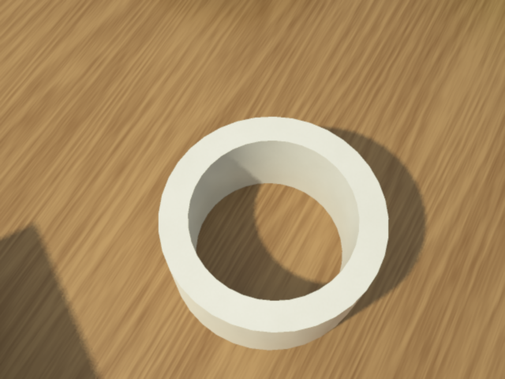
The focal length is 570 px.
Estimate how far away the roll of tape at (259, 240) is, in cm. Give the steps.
Actual size ≈ 10.6 cm
Edge pixels: (198, 318), (341, 139)
Apparent size = √((341 − 198)² + (318 − 139)²) = 229 px
Distance from the camera = focal length × actual size ÷ apparent size = 570 × 10.6 ÷ 229 = 26.4 cm
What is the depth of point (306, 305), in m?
0.24
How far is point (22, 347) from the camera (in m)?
0.28
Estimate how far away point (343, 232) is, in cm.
29.0
